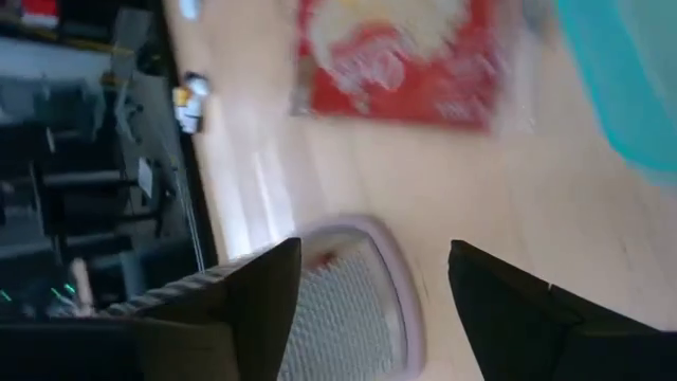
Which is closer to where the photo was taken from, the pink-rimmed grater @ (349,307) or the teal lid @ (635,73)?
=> The teal lid
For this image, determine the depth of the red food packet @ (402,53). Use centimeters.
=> 20.4 cm
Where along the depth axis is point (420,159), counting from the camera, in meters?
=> 0.203 m
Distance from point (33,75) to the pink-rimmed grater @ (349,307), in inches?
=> 200.3 in
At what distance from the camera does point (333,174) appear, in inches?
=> 10.3 in
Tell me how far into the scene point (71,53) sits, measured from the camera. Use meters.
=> 3.990 m
